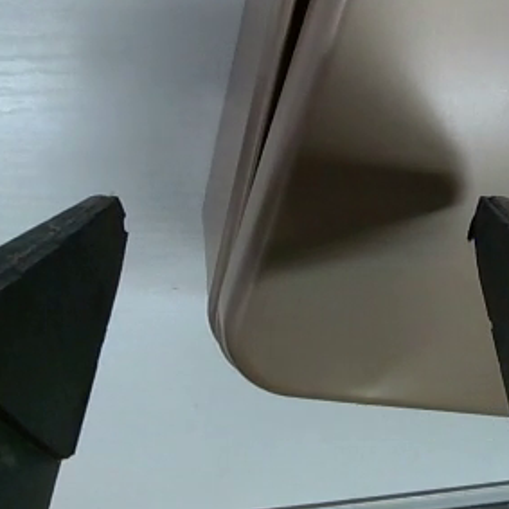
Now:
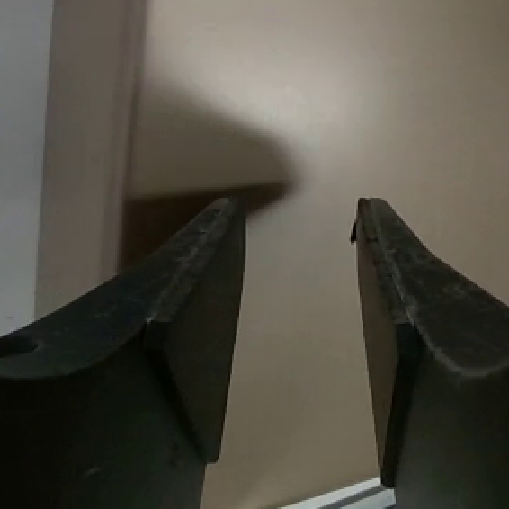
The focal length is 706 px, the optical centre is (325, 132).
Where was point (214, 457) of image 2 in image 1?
on the gripper
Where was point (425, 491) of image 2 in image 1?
on the gripper
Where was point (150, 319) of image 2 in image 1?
on the gripper
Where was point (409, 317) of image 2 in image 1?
on the gripper
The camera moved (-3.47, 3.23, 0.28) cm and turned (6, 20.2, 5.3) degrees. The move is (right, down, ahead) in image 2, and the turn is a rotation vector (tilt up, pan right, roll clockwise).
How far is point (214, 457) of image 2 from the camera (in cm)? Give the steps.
In image 1: it moves with the camera, so can't triangulate
Depth by eye ≈ 11.6 cm
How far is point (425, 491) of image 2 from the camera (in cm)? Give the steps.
In image 1: it moves with the camera, so can't triangulate
Depth by eye ≈ 6.4 cm
